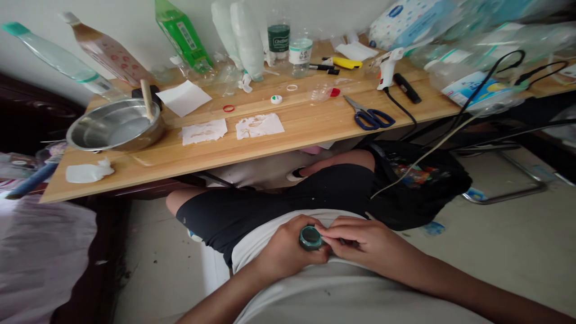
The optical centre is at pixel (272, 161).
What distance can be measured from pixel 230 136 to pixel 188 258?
3.432 ft

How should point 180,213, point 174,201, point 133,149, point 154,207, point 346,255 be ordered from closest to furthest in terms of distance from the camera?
point 346,255 < point 133,149 < point 180,213 < point 174,201 < point 154,207

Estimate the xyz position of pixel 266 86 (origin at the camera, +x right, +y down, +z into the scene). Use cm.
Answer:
(-1.9, -30.7, 44.2)

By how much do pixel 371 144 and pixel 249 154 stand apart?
0.71 metres

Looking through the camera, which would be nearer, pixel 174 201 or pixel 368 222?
pixel 368 222

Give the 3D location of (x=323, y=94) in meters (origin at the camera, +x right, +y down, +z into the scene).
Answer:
(0.139, -0.243, 0.392)

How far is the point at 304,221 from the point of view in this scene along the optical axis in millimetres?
247

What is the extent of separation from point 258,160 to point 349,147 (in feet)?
2.22

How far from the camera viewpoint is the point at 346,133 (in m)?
0.33

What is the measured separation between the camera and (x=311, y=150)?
96.4 cm

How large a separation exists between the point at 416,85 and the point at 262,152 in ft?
1.66

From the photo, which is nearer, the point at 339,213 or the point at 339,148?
the point at 339,213

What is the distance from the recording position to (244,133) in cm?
35.1

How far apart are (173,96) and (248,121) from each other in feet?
0.82

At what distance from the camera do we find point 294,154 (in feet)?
3.50

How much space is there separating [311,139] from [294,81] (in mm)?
285

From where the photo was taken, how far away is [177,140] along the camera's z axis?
0.36 m

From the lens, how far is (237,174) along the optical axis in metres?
1.05

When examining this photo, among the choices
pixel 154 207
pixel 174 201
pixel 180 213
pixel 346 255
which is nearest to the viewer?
pixel 346 255

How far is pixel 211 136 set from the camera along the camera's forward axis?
352mm

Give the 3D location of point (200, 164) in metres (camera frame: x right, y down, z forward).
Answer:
(-0.165, 0.007, 0.324)

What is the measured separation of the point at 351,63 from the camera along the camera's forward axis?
0.43m

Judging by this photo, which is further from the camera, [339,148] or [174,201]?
[339,148]
